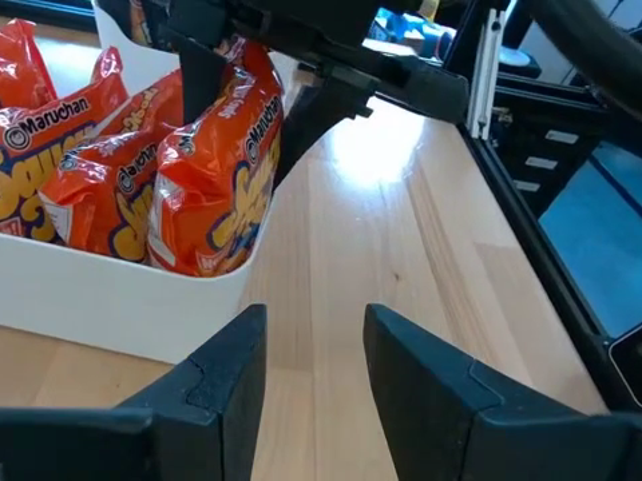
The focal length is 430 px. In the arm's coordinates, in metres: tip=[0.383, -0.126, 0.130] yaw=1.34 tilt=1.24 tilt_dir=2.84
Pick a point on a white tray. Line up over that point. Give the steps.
White tray: at (43, 289)
Going straight down, the gripper lands: below the picture
Error right in the picture ≈ -0.105 m
Error up in the picture ≈ 0.069 m
Picture right, in the arm's axes = (cos(yaw), sin(yaw)) = (cos(1.34), sin(1.34)) = (0.229, 0.973)
Picture up, in the arm's axes = (-sin(yaw), cos(yaw)) = (-0.973, 0.229)
Move = error right × picture right + error up × picture up = -0.105 × (0.229, 0.973) + 0.069 × (-0.973, 0.229) = (-0.091, -0.086) m
Target = tip + move = (0.383, -0.126) + (-0.091, -0.086) = (0.292, -0.212) m
Distance to move = √((-0.091)² + (-0.086)²) = 0.125 m
Lined up before moving (within 0.02 m)? 0.125 ≥ 0.02, so no
